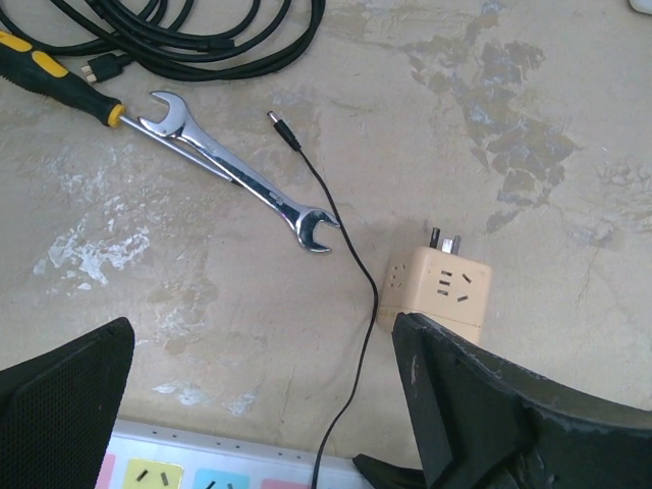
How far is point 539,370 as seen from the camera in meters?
0.36

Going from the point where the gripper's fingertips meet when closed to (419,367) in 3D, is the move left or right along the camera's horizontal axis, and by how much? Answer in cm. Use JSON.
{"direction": "right", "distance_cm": 4.5}

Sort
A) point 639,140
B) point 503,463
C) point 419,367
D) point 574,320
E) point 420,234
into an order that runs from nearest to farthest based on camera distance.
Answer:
point 503,463 < point 419,367 < point 420,234 < point 574,320 < point 639,140

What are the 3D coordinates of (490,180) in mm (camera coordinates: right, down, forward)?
(134, -52, 370)

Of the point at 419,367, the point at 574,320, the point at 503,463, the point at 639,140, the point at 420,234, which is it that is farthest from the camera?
the point at 639,140

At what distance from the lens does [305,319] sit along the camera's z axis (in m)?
0.32

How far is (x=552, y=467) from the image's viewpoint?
68 millimetres

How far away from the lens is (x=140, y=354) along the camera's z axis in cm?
29.3

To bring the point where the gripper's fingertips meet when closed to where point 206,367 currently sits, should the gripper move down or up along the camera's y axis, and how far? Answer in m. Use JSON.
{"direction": "down", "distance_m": 0.061}

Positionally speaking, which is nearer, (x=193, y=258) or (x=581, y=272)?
(x=193, y=258)

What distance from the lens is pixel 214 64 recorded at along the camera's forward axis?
1.073 feet

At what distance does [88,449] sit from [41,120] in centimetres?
27.7

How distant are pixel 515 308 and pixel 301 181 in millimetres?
200

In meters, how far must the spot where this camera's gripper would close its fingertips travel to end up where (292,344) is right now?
0.18

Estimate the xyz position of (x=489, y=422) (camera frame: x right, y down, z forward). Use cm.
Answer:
(3.2, 3.4, 8.7)

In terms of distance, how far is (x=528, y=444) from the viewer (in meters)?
0.07

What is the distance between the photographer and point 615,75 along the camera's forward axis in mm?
411

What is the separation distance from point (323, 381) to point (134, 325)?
0.459 feet

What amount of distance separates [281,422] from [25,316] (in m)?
0.19

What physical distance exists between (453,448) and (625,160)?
15.69 inches

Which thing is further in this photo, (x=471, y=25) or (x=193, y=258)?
(x=471, y=25)

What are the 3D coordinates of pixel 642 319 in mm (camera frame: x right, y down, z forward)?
(267, 64, 387)

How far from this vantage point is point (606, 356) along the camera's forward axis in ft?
1.23

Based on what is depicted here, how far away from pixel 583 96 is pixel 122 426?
0.45 metres

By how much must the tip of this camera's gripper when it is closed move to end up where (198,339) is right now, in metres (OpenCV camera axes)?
(-0.072, 0.042, 0.156)

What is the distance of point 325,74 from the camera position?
348 mm
